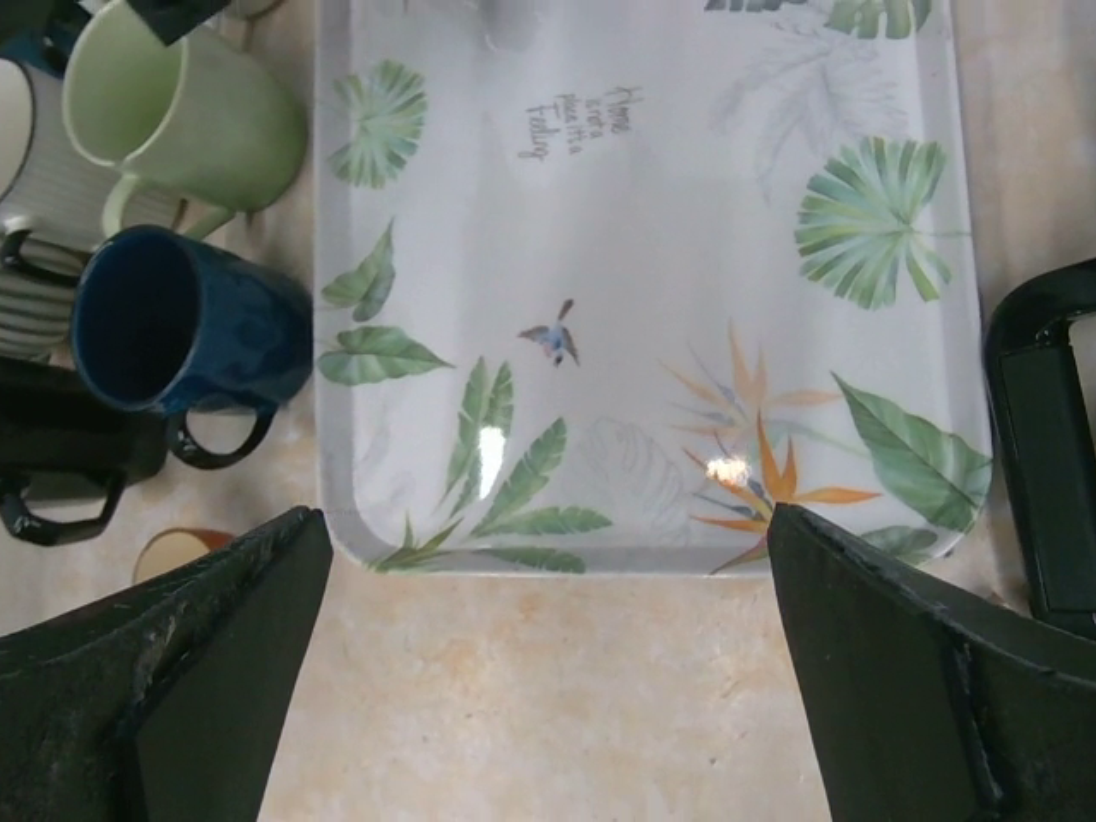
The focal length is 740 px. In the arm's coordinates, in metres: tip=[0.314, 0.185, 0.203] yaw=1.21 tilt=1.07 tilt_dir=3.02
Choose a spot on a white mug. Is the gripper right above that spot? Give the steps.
White mug: pixel (9, 170)
Spot straight below the gripper: (720, 524)
Error right in the picture ≈ -0.357 m
Error up in the picture ≈ 0.185 m
Picture right, in the arm's axes = (cos(yaw), sin(yaw)) = (cos(1.21), sin(1.21)) = (0.353, 0.936)
Picture up, in the arm's axes = (-sin(yaw), cos(yaw)) = (-0.936, 0.353)
Move = error right × picture right + error up × picture up = -0.357 × (0.353, 0.936) + 0.185 × (-0.936, 0.353) = (-0.299, -0.269) m
Target = tip + move = (0.314, 0.185) + (-0.299, -0.269) = (0.015, -0.084) m
Distance to move = √((-0.299)² + (-0.269)²) = 0.402 m
Lined up (within 0.02 m)? 0.402 ≥ 0.02, so no
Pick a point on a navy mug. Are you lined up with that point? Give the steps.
Navy mug: pixel (160, 338)
Spot straight below the gripper: (720, 524)
Error right in the picture ≈ -0.283 m
Error up in the picture ≈ 0.096 m
Picture right, in the arm's axes = (cos(yaw), sin(yaw)) = (cos(1.21), sin(1.21)) = (0.353, 0.936)
Picture up, in the arm's axes = (-sin(yaw), cos(yaw)) = (-0.936, 0.353)
Move = error right × picture right + error up × picture up = -0.283 × (0.353, 0.936) + 0.096 × (-0.936, 0.353) = (-0.190, -0.231) m
Target = tip + move = (0.314, 0.185) + (-0.190, -0.231) = (0.124, -0.046) m
Distance to move = √((-0.190)² + (-0.231)²) = 0.299 m
Lined up (within 0.02 m)? 0.299 ≥ 0.02, so no
